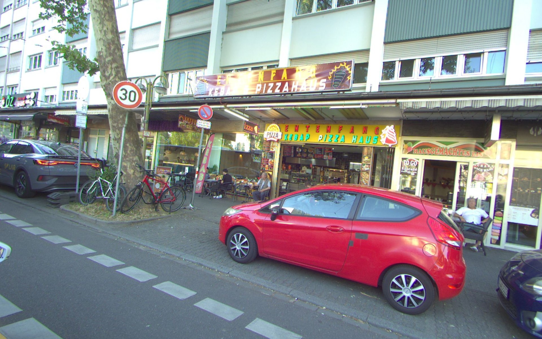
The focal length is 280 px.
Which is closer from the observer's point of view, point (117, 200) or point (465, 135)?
point (117, 200)

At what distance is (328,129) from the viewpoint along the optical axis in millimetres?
9894

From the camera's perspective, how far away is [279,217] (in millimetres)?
4270

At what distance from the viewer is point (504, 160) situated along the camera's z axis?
754 centimetres

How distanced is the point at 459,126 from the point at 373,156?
2.52 metres

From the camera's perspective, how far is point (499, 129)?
6505 millimetres

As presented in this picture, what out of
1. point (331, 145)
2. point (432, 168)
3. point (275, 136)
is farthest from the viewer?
point (432, 168)

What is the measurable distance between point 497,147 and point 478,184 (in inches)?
42.1

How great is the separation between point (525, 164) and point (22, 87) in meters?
32.8

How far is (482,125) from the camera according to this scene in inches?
307

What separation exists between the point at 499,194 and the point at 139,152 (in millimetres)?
9542

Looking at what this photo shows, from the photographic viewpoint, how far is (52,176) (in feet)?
24.9

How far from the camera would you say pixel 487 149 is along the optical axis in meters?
7.72

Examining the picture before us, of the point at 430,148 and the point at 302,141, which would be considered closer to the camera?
the point at 430,148

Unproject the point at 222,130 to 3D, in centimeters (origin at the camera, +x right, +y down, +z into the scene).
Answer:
(-226, -200, 1250)

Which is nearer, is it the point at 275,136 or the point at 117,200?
the point at 117,200

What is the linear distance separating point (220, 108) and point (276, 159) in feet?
9.34

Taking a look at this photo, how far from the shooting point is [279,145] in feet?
36.0

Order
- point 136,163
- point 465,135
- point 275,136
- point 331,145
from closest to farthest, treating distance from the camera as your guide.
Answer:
point 136,163
point 465,135
point 331,145
point 275,136

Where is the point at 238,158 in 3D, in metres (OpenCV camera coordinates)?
(-1.70, -0.93, 14.09)

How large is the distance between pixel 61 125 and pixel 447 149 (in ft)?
76.7

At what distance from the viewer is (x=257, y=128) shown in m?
10.8

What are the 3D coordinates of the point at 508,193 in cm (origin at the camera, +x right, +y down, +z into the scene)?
(633, 42, 745)
